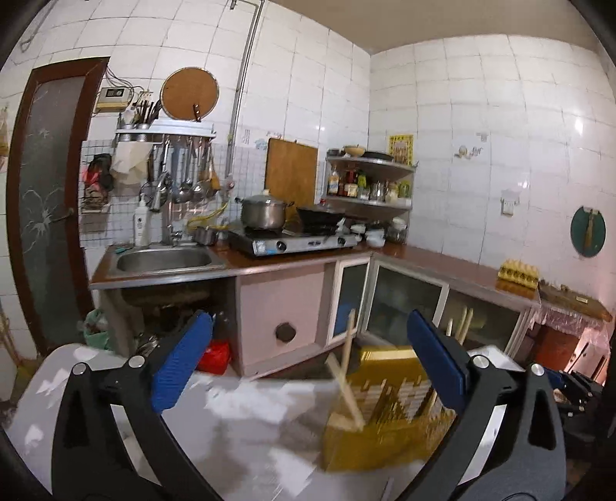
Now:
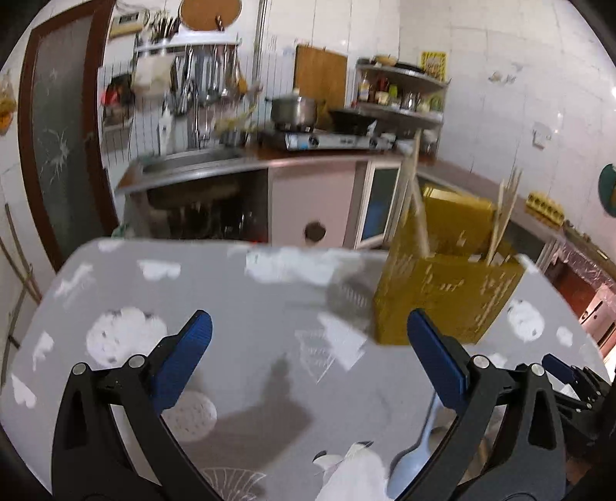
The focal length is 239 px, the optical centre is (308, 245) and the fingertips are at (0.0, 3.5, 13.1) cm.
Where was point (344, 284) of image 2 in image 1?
[296, 421]
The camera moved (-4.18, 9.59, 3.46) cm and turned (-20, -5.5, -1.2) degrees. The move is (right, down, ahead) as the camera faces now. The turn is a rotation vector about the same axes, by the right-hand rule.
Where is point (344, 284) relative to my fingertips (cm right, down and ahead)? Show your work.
Match in image 1: (296, 421)
Lens distortion: too large to triangulate
Depth by eye ≈ 32.8 cm
Right of the camera ≈ 5.1 cm
Down from the camera ≈ 5.4 cm
From the fingertips = (right, down, depth) − fingertips = (5.1, 5.4, 32.8) − (0.0, 3.5, 13.1) = (5.1, 1.9, 19.7) cm
Would closing now pinch that exact spot? no
